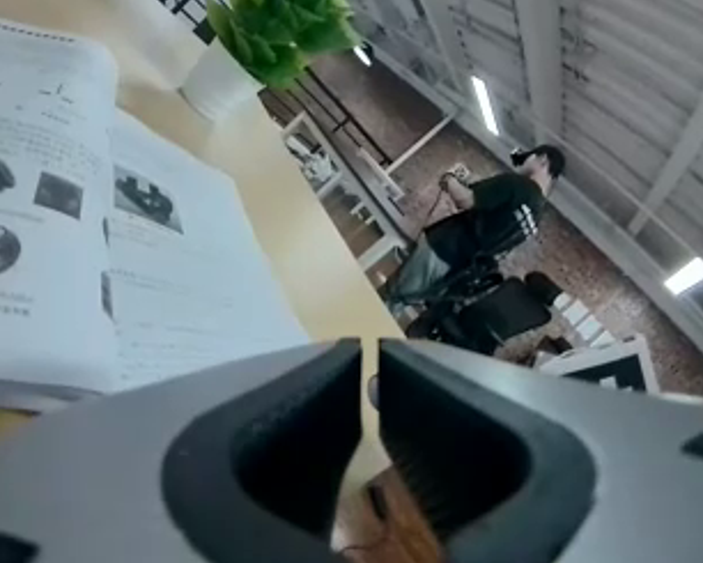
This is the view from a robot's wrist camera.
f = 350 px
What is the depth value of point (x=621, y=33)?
1.681 meters
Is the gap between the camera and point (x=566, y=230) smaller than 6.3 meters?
yep
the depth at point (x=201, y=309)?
0.225 meters
